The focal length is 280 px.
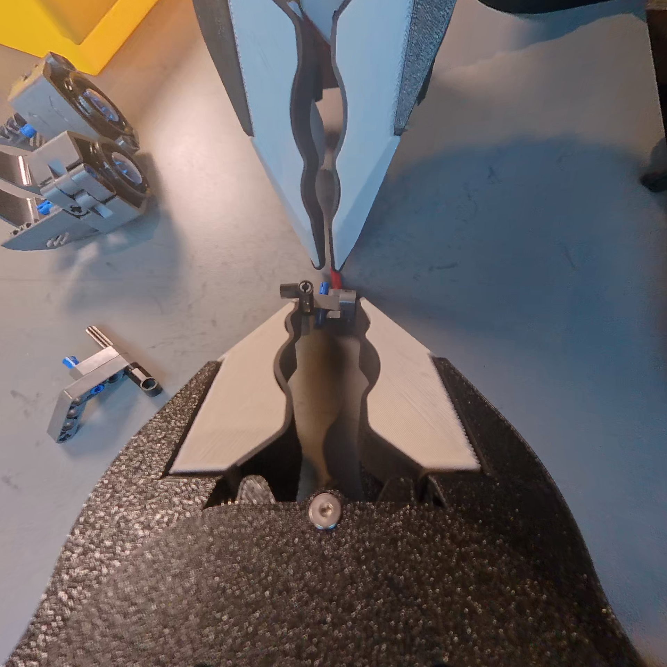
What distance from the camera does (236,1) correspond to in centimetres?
9.8

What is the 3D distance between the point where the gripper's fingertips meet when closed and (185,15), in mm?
260

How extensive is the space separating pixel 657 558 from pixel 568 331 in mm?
104

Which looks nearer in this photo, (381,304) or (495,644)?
(495,644)

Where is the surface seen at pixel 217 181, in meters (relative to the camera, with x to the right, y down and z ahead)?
(-0.073, -0.096, 0.177)

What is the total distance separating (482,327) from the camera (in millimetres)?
149

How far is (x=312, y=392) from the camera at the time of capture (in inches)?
5.68

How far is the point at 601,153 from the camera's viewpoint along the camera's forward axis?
6.79 inches

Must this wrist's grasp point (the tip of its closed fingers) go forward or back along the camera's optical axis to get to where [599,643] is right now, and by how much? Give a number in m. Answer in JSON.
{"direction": "back", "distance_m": 0.112}

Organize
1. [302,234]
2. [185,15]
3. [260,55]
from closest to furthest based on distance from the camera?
[260,55] → [302,234] → [185,15]

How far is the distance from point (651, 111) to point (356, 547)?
297mm

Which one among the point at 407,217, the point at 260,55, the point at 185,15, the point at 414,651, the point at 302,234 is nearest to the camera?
the point at 414,651

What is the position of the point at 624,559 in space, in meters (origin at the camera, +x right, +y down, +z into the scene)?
(0.127, 0.099, 0.122)

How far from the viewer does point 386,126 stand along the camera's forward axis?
10.7 cm

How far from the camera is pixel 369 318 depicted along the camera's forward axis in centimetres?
11.9

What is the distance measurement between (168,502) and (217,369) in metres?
0.041

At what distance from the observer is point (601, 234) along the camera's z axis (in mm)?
160

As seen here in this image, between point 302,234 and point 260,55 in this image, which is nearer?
point 260,55

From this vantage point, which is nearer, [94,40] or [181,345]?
[181,345]

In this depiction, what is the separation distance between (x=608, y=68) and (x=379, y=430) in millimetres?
290

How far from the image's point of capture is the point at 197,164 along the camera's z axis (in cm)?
18.0

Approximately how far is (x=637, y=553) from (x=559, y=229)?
161mm

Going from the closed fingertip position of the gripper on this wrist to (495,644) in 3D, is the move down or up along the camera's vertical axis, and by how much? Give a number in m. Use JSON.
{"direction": "down", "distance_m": 0.057}

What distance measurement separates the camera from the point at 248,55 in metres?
0.105

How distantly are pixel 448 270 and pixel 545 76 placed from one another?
0.160m

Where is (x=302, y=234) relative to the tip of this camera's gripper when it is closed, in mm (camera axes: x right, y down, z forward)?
(-15, -35, -12)

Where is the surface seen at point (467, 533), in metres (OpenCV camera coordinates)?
(0.023, 0.035, 0.049)
